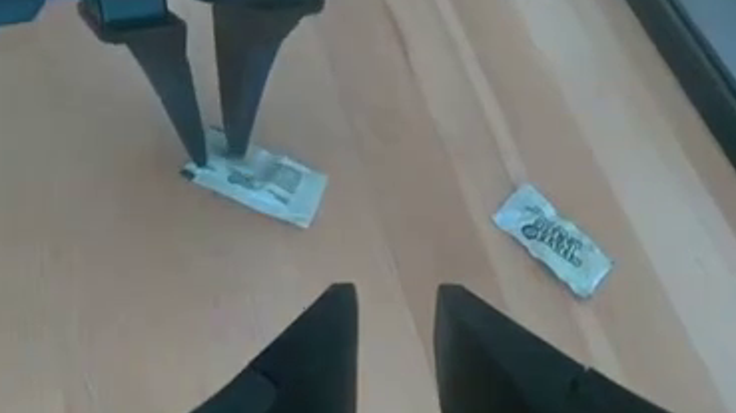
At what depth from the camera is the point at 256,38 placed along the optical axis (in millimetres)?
263

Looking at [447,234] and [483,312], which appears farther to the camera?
[447,234]

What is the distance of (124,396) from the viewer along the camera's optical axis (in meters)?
0.23

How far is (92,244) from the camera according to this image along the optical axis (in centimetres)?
25.4

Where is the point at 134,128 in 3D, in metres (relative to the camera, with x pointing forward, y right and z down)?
(0.289, -0.106, -0.035)

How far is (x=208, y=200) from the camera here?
281mm

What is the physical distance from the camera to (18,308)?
232 millimetres

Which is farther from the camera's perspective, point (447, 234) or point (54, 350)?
point (447, 234)

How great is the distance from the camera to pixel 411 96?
35.3 centimetres

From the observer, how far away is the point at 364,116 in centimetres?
33.6

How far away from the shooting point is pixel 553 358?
0.257 ft

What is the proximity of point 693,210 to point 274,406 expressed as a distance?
365 millimetres

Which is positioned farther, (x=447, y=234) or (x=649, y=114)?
(x=649, y=114)

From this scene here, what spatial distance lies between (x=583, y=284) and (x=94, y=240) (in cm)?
22.4

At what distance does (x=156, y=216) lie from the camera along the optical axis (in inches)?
10.58

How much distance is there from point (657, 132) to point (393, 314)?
0.22m

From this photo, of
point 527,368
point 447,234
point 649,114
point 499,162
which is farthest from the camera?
point 649,114

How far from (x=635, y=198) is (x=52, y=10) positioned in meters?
0.32

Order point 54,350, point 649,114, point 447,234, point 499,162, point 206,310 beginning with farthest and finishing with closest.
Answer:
point 649,114 > point 499,162 > point 447,234 > point 206,310 > point 54,350

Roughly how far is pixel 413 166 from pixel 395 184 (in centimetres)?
1.7

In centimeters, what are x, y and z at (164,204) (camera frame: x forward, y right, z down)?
(27.3, -8.7, -0.1)

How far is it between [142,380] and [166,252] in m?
0.05

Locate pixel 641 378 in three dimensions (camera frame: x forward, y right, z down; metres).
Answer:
(0.300, 0.124, 0.078)
